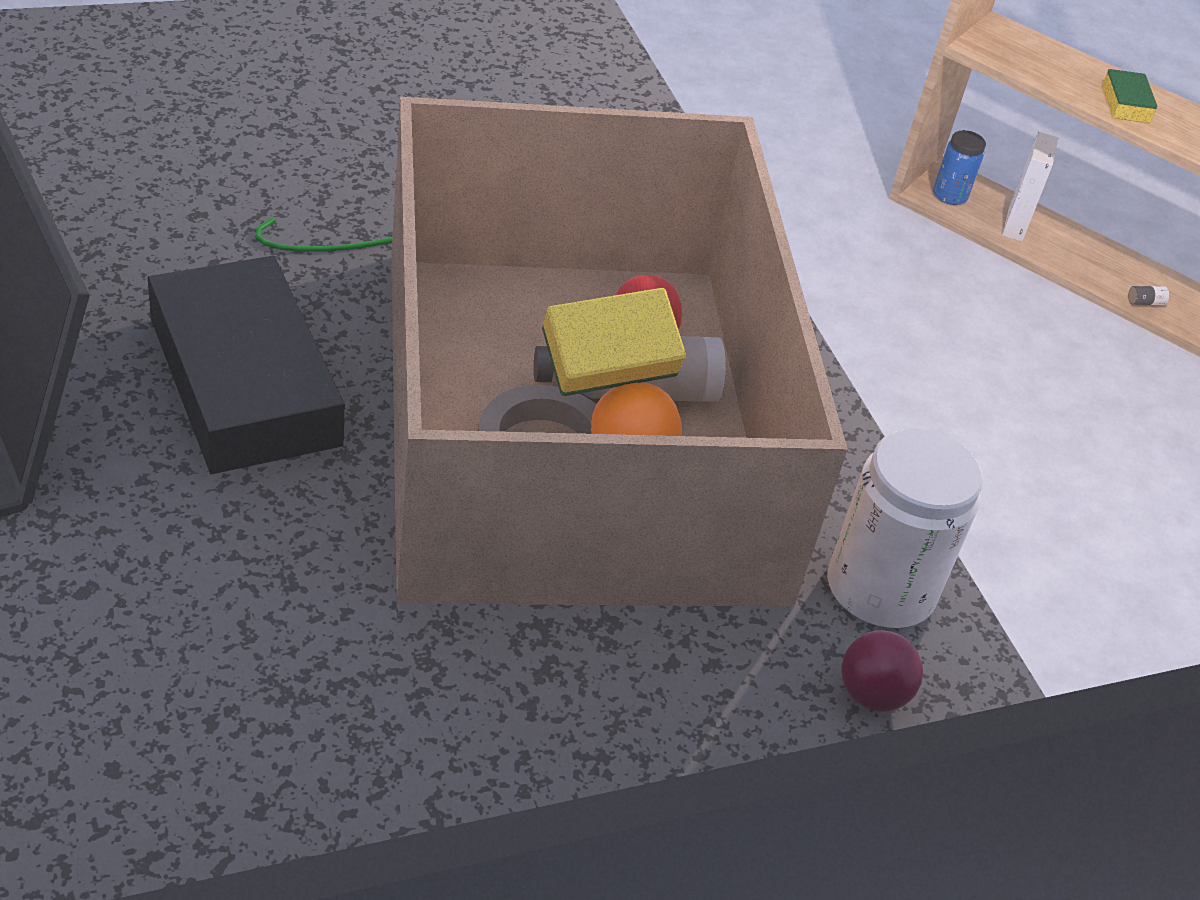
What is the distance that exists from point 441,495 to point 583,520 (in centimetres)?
10.4

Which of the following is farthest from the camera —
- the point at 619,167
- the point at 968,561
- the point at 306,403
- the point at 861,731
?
the point at 968,561

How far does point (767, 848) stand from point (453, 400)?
65.3 centimetres

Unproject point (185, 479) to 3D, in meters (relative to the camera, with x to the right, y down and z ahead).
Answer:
(-0.317, 0.023, 1.251)

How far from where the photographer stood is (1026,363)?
2.764 meters

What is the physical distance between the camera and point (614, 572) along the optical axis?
1.193 meters

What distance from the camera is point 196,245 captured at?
1.448 meters

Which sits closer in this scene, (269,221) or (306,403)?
(306,403)

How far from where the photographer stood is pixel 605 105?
5.550ft

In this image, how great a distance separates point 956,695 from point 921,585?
0.279 feet

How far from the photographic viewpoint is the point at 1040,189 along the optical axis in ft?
9.517

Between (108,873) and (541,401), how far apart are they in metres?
0.507

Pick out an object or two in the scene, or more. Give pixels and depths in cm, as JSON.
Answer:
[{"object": "box", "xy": [245, 364], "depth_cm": 128.0}, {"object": "ball", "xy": [882, 671], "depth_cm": 114.4}]

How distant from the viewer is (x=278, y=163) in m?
1.548

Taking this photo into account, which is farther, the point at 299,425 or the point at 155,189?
the point at 155,189

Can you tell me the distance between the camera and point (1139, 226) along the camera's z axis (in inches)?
121.98

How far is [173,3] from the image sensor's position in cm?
171.9

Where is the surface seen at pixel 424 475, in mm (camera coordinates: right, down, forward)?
(-118, 17, 1101)
